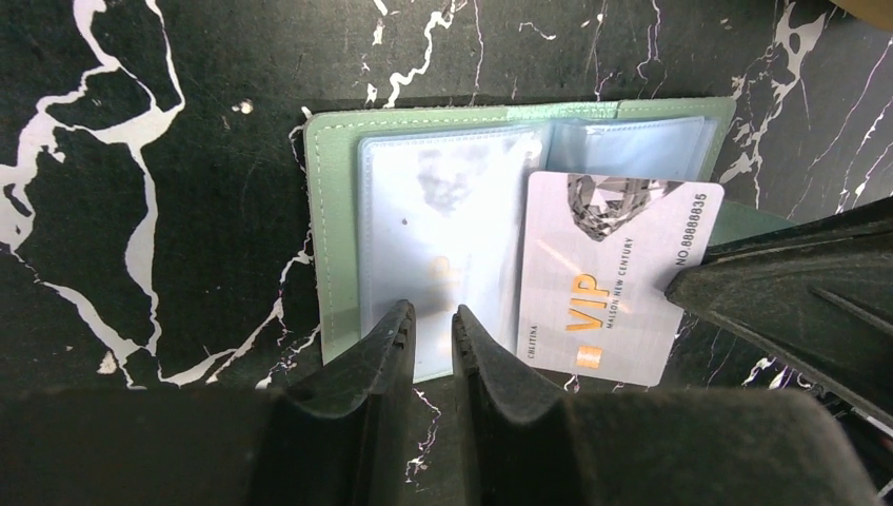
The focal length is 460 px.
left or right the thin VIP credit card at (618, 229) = right
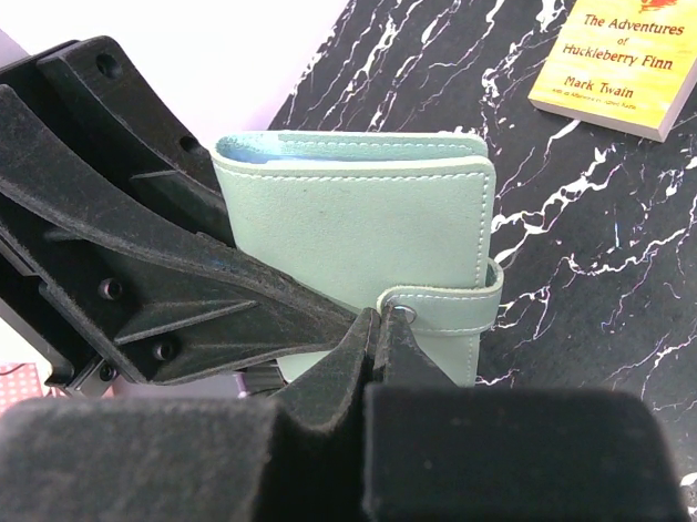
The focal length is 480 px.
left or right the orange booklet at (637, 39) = right
